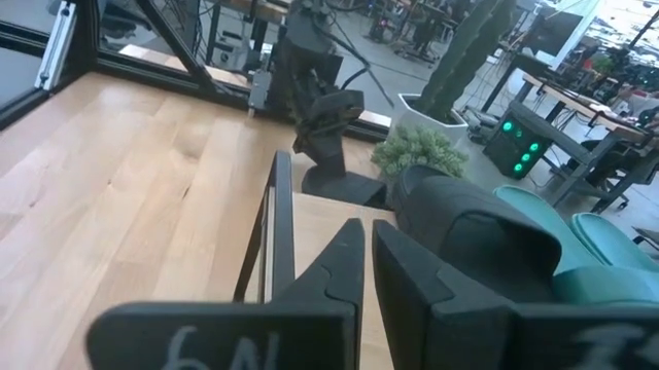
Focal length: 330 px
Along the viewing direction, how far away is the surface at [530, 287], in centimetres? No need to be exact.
24 centimetres

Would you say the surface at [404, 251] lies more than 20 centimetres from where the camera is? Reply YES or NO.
NO

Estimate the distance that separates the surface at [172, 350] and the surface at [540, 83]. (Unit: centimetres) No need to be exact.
441 centimetres

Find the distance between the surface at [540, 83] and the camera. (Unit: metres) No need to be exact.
3.62 metres

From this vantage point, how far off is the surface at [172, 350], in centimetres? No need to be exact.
4 centimetres

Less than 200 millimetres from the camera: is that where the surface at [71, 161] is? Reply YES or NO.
NO

